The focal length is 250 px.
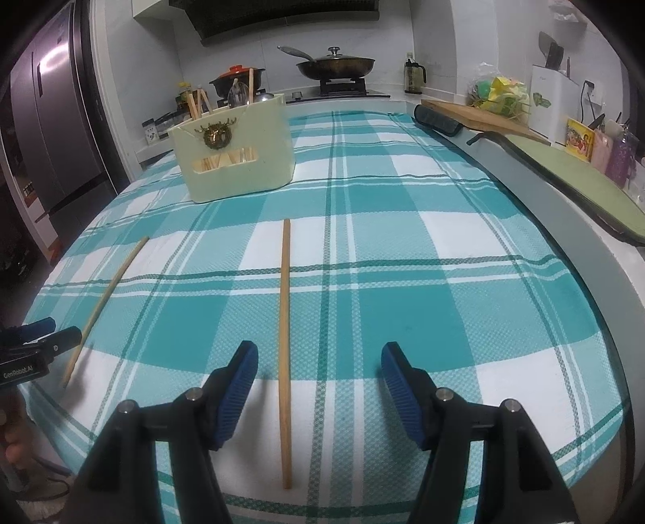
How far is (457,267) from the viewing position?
18.4cm

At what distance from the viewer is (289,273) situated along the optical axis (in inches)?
8.00

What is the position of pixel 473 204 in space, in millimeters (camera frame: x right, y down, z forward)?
(187, -89, 248)

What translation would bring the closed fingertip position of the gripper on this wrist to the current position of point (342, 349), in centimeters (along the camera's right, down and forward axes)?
(1.4, 0.8, 2.1)

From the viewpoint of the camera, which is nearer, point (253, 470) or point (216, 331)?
point (253, 470)

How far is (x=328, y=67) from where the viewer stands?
666 millimetres

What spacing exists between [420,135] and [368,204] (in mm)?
378

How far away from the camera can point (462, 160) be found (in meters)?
0.35

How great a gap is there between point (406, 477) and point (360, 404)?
0.05 metres

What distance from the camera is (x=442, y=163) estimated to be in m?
0.34

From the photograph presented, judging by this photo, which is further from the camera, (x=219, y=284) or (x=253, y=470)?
(x=219, y=284)

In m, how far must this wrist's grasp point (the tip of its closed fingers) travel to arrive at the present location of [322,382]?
0.03

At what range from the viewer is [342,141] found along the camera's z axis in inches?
17.56

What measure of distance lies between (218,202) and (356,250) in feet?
0.72

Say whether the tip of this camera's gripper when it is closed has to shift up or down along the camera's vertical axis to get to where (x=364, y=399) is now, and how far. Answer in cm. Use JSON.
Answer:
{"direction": "down", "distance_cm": 3.1}

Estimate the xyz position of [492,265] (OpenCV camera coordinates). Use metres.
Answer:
(0.154, -0.012, 0.180)

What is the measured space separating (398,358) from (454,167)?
14.35 inches

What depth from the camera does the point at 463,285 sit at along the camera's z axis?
17.1 centimetres

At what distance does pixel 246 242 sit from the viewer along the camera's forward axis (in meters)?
0.24

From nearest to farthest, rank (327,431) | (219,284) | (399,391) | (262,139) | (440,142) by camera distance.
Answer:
(399,391) → (327,431) → (219,284) → (262,139) → (440,142)

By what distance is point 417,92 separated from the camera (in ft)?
2.87

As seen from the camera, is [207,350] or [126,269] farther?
[126,269]

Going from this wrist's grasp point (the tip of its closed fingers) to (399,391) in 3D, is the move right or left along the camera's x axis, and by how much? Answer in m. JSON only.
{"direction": "right", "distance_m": 0.033}

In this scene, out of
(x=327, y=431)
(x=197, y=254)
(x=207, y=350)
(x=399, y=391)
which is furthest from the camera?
(x=197, y=254)

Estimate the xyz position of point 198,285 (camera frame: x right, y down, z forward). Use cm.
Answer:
(-10.9, 0.6, 20.7)

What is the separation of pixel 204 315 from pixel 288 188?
20.5cm

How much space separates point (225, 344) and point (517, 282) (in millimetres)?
240
